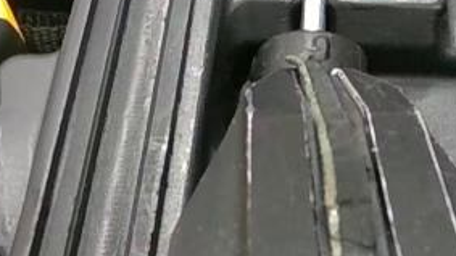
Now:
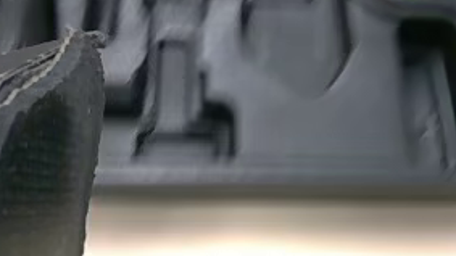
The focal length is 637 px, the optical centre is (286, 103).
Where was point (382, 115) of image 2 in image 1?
out of view
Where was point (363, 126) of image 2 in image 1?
out of view
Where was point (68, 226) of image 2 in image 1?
on the gripper
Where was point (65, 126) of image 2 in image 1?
on the gripper
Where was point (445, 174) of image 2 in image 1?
out of view
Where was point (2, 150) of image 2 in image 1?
on the gripper
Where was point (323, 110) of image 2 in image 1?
out of view
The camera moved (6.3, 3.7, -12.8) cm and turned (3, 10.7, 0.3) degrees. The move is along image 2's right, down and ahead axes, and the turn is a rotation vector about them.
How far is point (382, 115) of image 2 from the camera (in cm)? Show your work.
Same point in image 1: out of view, so can't triangulate
Depth ~ 22.6 cm
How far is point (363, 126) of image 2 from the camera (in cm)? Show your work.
Same point in image 1: out of view, so can't triangulate
Depth ~ 22.1 cm
